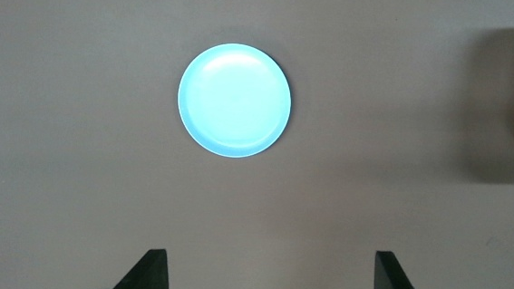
Question: Give the horizontal offset in the image from the fingertips to the blue plate located at (234, 91). Measure in mm. Format: JSON Positive means left.
Answer: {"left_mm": 87}

Question: Along the direction of approach, how far does the blue plate located at (234, 91) lie ahead of the tips? Measure in mm. Format: JSON
Answer: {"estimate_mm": 425}

Question: The blue plate located at (234, 91) - up or down from the tool axis in the wrist image? Format: JSON
Answer: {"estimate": "up"}

